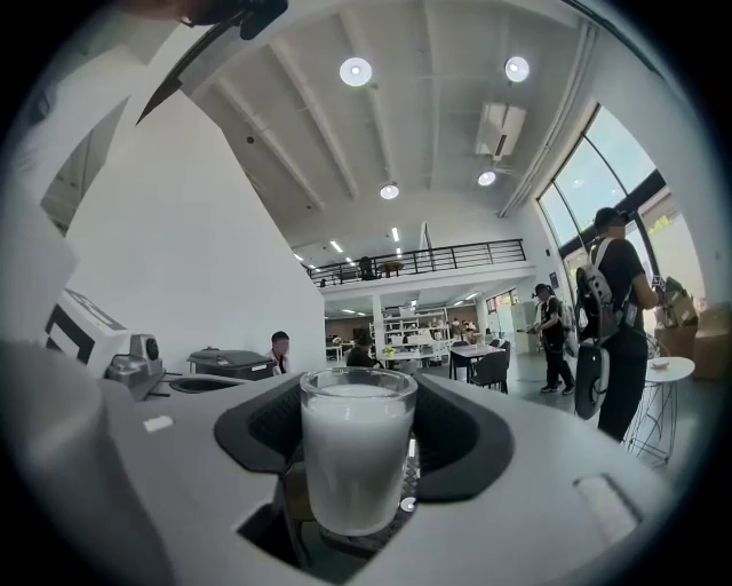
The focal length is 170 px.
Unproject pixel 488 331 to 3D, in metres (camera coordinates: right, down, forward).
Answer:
(4.619, 1.533, 5.495)

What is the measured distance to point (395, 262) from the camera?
17.556ft

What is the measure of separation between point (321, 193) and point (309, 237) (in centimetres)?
162.2

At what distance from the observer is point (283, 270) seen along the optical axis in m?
2.48

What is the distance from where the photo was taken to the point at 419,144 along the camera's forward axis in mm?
3694

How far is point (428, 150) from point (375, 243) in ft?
13.44

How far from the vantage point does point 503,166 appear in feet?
10.91

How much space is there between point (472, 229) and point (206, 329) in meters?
6.66

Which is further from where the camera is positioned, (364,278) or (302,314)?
(364,278)

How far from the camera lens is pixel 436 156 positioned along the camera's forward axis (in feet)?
12.51

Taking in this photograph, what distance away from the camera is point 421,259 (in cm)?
527.3

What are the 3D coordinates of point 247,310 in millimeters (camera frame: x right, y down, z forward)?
(-1310, 230, 1701)

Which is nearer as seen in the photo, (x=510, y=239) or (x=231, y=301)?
(x=231, y=301)

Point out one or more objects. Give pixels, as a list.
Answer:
- cup (357, 458)

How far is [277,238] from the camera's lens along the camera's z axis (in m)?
2.44

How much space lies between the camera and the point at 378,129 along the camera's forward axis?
126.75 inches

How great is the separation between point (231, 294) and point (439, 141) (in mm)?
5582

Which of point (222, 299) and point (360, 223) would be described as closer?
point (222, 299)
